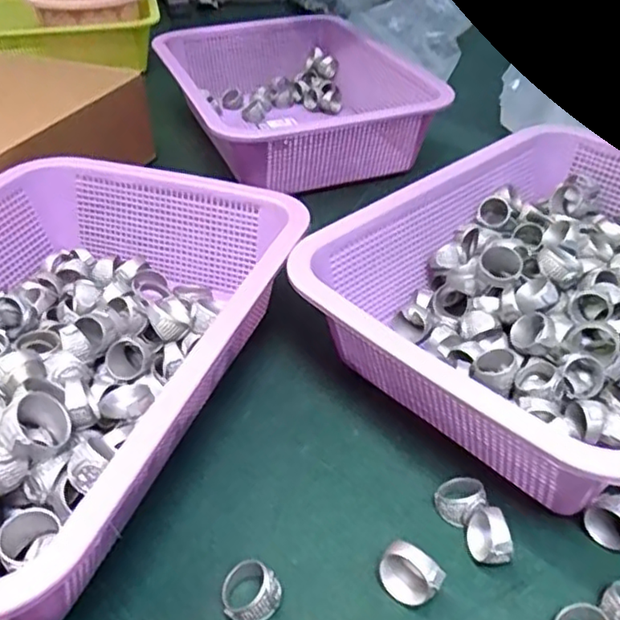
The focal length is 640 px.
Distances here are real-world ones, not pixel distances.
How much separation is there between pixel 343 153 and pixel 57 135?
0.793 ft

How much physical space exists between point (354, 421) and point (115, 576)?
153mm

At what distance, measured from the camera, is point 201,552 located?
314 mm

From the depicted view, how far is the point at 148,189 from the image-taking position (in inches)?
18.15

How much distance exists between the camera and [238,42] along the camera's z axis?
75.9cm

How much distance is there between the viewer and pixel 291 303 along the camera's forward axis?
17.75 inches

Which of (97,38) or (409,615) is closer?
(409,615)

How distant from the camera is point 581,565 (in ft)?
1.008

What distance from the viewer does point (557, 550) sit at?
0.313 metres

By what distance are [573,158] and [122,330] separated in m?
0.366

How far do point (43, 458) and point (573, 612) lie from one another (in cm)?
24.1

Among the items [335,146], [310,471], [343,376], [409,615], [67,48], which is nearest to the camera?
[409,615]

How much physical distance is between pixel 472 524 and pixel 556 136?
321 mm

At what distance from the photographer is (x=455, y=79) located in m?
0.830

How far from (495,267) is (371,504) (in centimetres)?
16.7

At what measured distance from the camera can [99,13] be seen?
31.55 inches

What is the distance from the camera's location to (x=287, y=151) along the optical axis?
54.1 cm

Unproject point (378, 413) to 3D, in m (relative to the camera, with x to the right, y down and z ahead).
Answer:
(0.041, 0.062, 0.384)

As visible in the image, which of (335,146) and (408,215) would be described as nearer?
(408,215)

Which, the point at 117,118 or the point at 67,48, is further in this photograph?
the point at 67,48

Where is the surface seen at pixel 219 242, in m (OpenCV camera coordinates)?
(-0.065, -0.048, 0.459)

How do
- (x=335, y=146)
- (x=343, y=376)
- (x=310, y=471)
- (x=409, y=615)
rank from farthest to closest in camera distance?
(x=335, y=146) > (x=343, y=376) > (x=310, y=471) > (x=409, y=615)

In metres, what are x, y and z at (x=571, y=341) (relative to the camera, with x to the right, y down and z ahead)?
(0.153, 0.019, 0.374)
